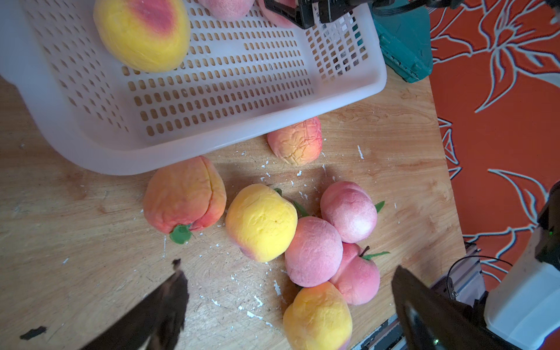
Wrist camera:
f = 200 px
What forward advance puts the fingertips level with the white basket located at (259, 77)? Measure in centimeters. The gripper's remaining advance to be level with the white basket located at (259, 77) is 25.3 centimeters.
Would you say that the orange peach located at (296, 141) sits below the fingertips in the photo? No.
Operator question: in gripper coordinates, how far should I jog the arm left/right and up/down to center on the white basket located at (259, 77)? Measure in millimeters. The alignment correction needed for the white basket located at (259, 77) in the gripper's frame is 34 millimeters to the left and 71 millimeters up.
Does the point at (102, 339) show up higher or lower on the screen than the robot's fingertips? In the frame, the point at (102, 339) appears lower than the robot's fingertips.
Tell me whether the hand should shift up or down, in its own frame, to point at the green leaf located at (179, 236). For pointing at the green leaf located at (179, 236), the required vertical shift in the gripper frame is down.
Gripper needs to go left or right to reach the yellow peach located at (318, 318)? In the photo, the yellow peach located at (318, 318) is found to the right of the gripper.
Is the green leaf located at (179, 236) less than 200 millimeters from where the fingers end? yes
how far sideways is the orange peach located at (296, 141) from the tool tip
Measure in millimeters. Lining my fingers up with the orange peach located at (296, 141) takes a sideways move of 17 millimeters to the right.
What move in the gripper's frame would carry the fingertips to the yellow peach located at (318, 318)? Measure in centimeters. In the end effector's own frame, reaching the yellow peach located at (318, 318) takes a move of 3.8 centimeters to the right, 14.1 centimeters down and 5.8 centimeters forward.
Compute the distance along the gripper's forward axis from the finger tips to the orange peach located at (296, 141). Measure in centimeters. Along where the gripper points, the separation between its tips and the orange peach located at (296, 141) is 16.7 centimeters.
